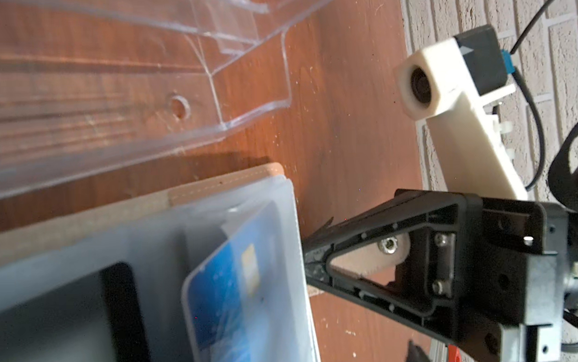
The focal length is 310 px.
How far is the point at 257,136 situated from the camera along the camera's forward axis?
0.14 metres

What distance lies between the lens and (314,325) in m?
0.16

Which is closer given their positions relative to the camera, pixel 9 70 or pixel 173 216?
pixel 9 70

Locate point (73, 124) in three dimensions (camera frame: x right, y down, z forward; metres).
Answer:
(-0.047, -0.012, 0.077)

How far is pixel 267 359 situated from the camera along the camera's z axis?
10.1 centimetres

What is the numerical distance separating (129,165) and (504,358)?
0.489ft

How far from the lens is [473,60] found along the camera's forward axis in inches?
5.60

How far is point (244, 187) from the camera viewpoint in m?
0.12

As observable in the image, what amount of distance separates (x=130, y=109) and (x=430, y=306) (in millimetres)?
138

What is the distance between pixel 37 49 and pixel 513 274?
0.538 ft

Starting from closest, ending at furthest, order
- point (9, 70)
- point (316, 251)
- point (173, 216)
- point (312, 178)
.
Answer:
point (9, 70) → point (173, 216) → point (316, 251) → point (312, 178)

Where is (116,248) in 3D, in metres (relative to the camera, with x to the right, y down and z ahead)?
(-0.040, 0.015, 0.081)

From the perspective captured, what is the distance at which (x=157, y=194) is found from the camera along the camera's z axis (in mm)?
93

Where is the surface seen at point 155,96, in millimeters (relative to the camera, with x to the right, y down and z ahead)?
(-37, -22, 95)

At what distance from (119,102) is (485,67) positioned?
15.5cm

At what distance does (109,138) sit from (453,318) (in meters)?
0.15

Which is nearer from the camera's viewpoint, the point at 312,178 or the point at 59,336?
the point at 59,336

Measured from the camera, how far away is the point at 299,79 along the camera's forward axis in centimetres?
17.7

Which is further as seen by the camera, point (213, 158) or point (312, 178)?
point (312, 178)

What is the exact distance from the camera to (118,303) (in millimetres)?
80

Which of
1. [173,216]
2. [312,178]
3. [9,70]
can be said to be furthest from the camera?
[312,178]

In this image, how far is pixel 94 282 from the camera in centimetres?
7.7
